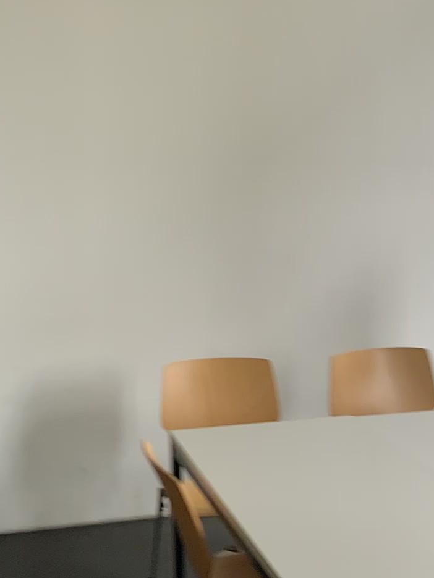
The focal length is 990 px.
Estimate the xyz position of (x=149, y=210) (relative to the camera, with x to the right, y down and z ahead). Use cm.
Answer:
(-27, -32, 402)

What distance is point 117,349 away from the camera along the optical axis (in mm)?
4066

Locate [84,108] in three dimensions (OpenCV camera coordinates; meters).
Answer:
(-0.52, -0.70, 3.89)

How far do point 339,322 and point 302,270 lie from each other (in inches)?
11.2

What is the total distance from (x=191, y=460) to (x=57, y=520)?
1603 millimetres

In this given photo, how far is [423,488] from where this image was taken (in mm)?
2499

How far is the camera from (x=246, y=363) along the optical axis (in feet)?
11.9

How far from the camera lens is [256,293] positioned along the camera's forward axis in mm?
4185

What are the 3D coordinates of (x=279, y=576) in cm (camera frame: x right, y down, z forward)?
(13, 58, 198)

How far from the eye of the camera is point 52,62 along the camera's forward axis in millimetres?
3829

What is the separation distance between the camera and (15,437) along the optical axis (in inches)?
157

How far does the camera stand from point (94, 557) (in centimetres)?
384

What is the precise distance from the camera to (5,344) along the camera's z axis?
3.93 metres

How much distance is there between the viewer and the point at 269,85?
4083 mm
